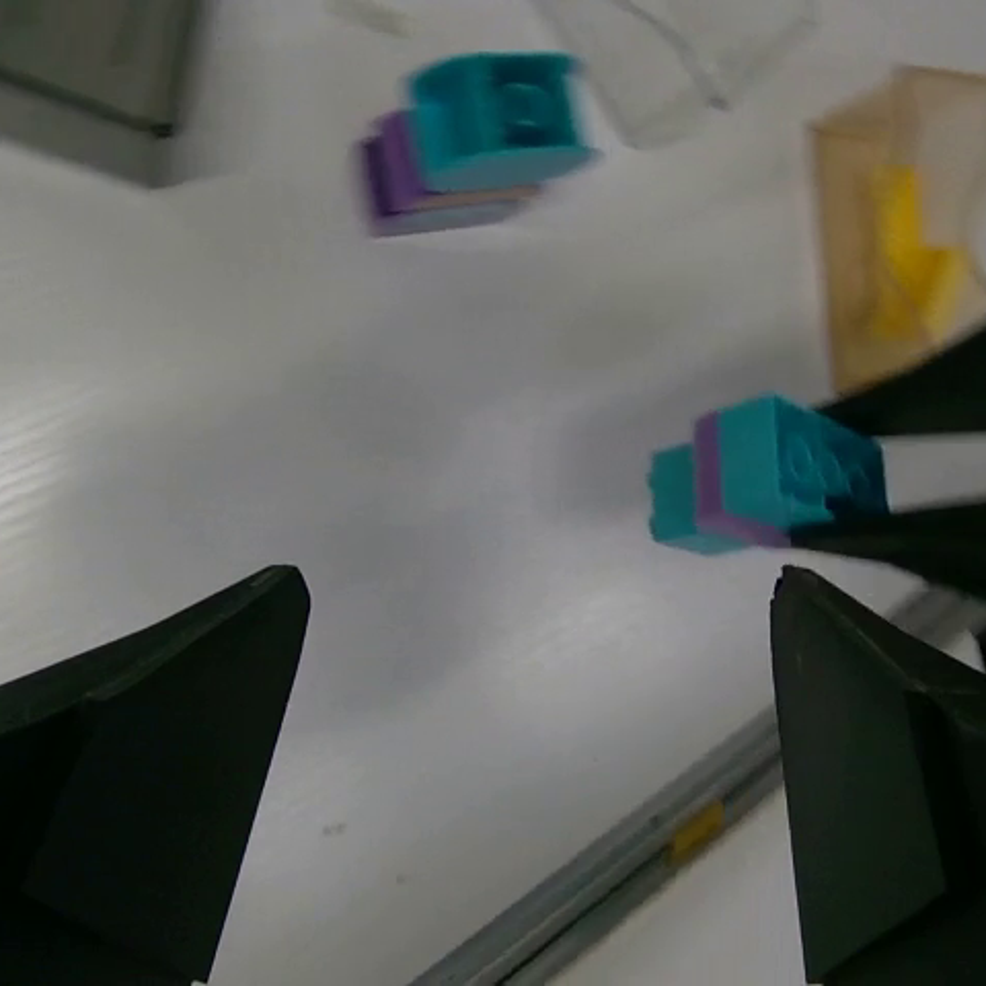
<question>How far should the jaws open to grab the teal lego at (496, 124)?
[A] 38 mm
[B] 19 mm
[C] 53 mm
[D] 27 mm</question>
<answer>C</answer>
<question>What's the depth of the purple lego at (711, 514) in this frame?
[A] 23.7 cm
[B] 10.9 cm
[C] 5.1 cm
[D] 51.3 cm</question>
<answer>A</answer>
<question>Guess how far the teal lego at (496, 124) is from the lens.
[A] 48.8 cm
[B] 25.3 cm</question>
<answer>B</answer>
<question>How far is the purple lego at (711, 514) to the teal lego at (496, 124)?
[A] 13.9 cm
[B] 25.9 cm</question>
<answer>A</answer>
